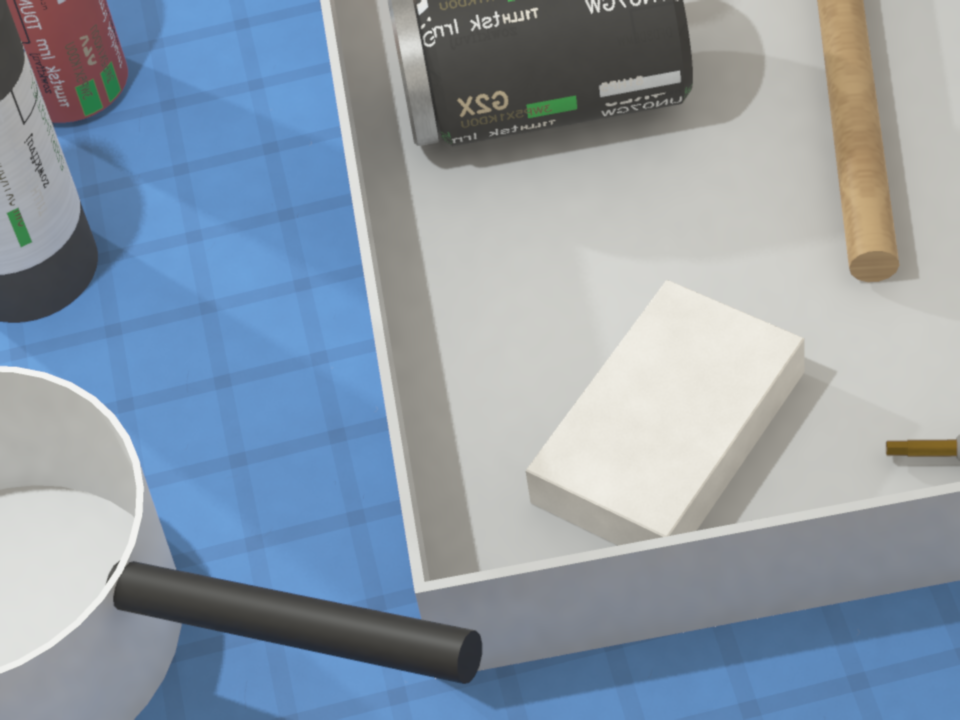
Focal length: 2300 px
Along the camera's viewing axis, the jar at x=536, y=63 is 117.7 centimetres out.
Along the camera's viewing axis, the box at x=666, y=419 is 108.3 centimetres out.
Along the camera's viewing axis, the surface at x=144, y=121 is 128.1 centimetres out.
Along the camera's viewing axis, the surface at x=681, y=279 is 117.0 centimetres out.
